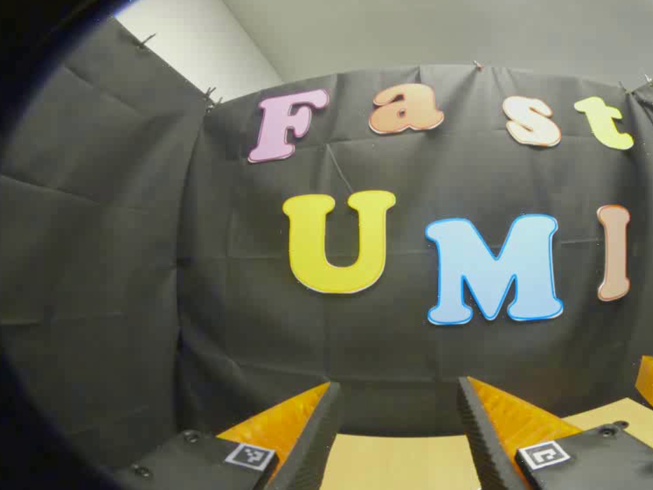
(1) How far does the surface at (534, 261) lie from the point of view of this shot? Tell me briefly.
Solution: About 48.9 centimetres.
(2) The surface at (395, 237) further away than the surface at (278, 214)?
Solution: nope
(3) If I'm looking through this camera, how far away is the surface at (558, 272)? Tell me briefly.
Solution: 46.2 centimetres.
